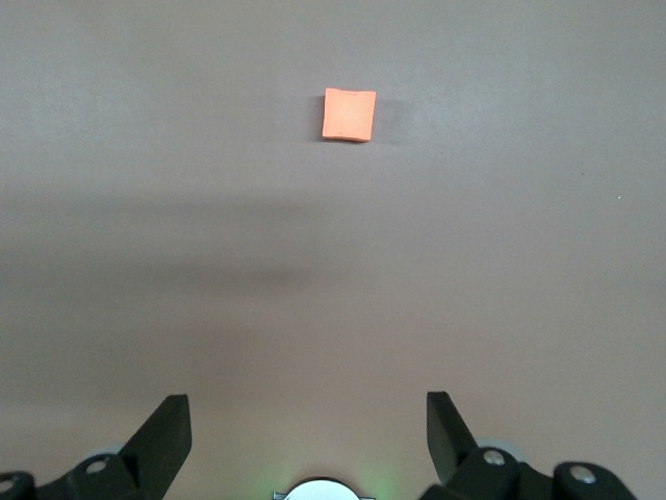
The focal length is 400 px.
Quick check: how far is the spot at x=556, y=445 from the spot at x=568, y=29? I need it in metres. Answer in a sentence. Going straight from the spot at x=556, y=445 to the spot at x=568, y=29 covers 0.645 m.
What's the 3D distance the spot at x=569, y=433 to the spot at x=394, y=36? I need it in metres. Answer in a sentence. The 3D distance between the spot at x=569, y=433 and the spot at x=394, y=36 comes to 0.688 m.
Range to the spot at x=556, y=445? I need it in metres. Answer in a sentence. The range from the camera to the spot at x=556, y=445 is 0.680 m.
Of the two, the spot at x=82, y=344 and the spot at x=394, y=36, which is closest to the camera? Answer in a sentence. Between the spot at x=394, y=36 and the spot at x=82, y=344, the nearer to the camera turns out to be the spot at x=394, y=36.
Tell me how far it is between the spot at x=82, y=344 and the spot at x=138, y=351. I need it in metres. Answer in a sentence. The estimated distance from the spot at x=138, y=351 to the spot at x=82, y=344 is 0.095 m.
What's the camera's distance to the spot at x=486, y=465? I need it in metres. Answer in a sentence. As far as I can tell, the spot at x=486, y=465 is 0.101 m from the camera.
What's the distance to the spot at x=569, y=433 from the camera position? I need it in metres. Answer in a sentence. The range from the camera to the spot at x=569, y=433 is 0.674 m.
